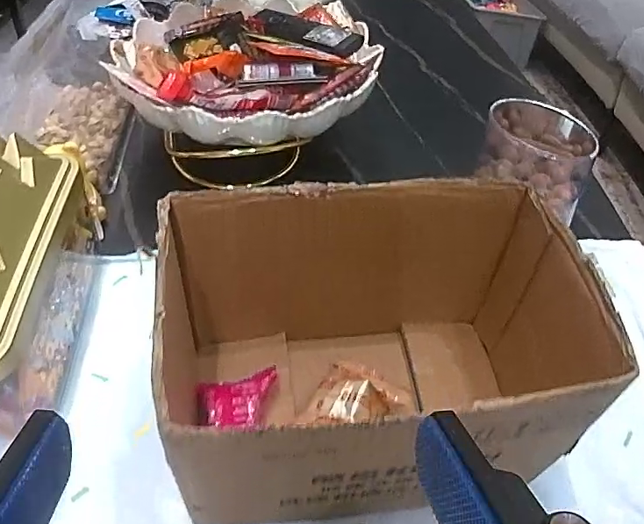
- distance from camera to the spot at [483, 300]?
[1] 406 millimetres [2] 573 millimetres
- [1]
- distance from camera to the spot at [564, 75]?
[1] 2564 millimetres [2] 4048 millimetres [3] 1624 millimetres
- [3]
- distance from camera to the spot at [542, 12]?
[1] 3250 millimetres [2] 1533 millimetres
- [2]
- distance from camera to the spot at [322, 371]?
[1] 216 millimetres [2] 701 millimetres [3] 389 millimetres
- [3]
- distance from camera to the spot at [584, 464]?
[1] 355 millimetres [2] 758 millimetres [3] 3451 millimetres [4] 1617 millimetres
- [1]
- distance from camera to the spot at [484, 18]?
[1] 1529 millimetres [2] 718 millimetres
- [1]
